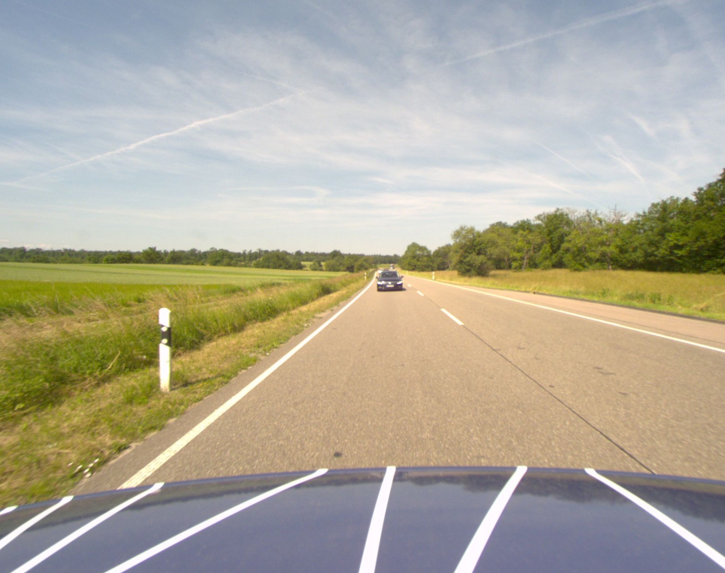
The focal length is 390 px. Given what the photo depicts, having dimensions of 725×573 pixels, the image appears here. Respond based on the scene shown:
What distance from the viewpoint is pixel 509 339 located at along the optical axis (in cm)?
851

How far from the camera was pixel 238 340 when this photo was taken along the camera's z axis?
10.2 metres

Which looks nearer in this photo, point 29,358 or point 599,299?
point 29,358

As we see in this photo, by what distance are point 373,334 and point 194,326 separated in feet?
14.1

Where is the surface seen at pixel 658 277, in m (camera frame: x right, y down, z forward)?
(34.20, -0.95, 42.02)

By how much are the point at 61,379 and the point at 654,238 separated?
78.4m

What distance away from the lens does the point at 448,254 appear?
58.6m

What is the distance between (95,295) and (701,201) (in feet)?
245

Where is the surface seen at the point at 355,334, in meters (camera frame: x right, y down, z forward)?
(-0.14, 1.24, 10.11)

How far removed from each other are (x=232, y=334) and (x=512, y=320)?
8033 millimetres

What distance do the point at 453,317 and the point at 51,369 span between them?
9.88m

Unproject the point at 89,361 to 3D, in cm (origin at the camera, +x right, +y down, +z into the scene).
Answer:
(-411, 113, 628)

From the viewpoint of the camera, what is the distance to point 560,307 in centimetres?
1460

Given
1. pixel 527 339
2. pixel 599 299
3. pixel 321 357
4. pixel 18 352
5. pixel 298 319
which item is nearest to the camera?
pixel 18 352

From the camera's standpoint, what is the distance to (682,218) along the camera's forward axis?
59261 mm

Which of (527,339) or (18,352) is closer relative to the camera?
(18,352)

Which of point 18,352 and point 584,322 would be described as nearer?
point 18,352

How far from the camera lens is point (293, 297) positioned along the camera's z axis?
18.5 m

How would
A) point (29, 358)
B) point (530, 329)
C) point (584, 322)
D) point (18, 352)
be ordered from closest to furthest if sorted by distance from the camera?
point (29, 358), point (18, 352), point (530, 329), point (584, 322)

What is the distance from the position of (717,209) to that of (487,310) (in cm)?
6293

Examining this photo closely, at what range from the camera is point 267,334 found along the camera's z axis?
1072cm

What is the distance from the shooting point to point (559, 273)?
53.6 metres

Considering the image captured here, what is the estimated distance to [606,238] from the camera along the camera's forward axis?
229 feet
